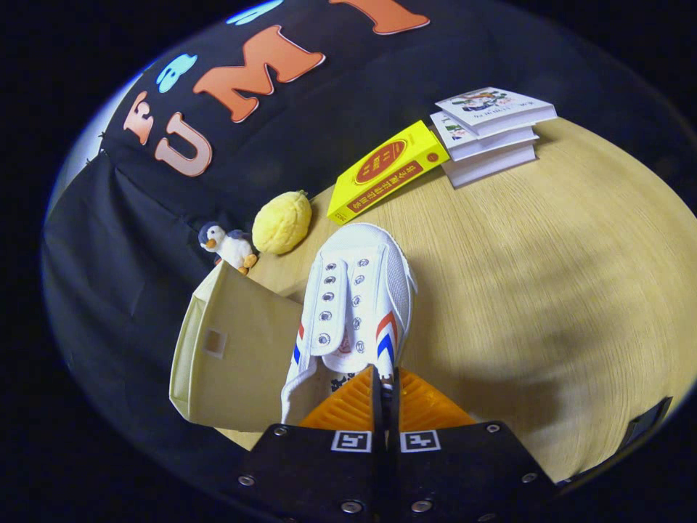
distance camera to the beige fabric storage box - 26 centimeters
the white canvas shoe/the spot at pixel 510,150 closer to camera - the white canvas shoe
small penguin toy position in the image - 229,246
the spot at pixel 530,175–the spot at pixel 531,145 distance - 6 centimeters
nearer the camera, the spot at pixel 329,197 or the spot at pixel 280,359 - the spot at pixel 280,359
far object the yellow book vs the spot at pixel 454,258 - the yellow book
